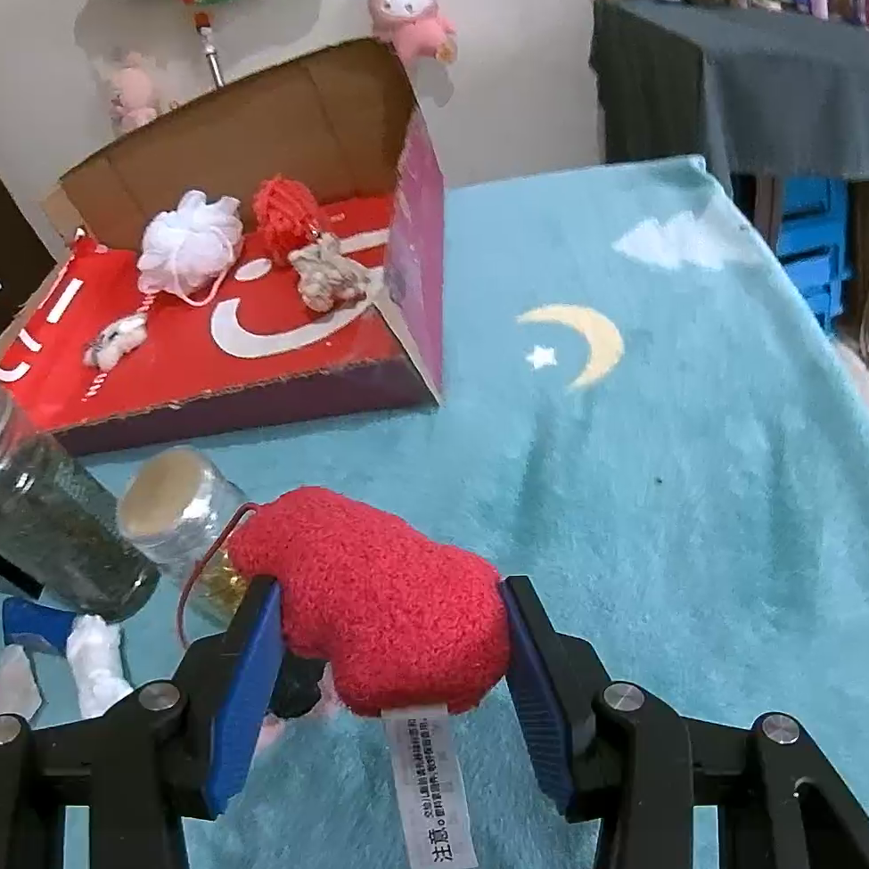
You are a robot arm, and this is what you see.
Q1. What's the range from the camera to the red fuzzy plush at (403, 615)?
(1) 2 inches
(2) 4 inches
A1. 2

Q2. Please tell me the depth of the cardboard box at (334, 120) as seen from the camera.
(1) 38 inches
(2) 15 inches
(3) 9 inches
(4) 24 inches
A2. 2

